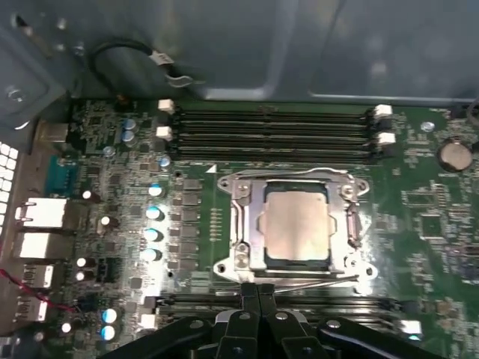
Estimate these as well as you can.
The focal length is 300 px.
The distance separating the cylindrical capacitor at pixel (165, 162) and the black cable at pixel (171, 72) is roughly six centimetres.
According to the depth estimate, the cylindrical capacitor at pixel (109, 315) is seventeen centimetres from the camera.
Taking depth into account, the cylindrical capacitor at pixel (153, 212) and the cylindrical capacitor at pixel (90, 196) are four centimetres apart.
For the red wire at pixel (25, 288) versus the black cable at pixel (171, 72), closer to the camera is the red wire.
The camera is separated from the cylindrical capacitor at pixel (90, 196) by nineteen centimetres.
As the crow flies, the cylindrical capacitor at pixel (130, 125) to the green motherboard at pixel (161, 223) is seven centimetres.
